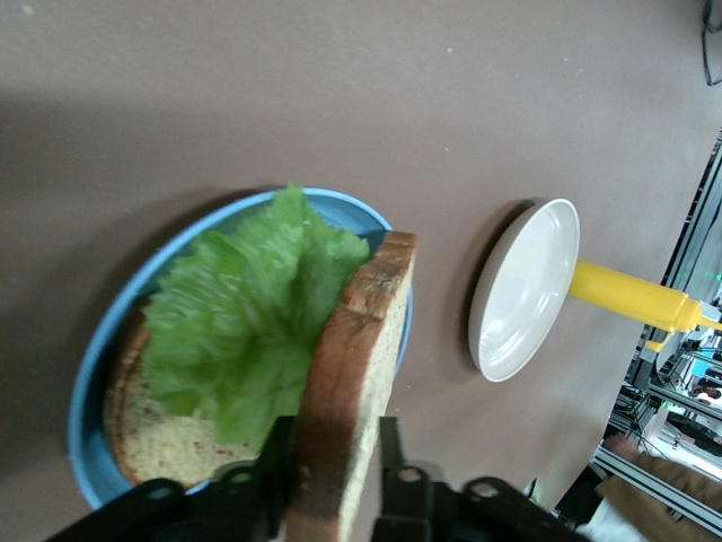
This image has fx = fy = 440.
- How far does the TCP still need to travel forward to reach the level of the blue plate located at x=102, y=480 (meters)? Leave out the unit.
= 0.023
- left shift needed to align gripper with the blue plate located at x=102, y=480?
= yes
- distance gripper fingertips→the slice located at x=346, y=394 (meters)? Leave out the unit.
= 0.052
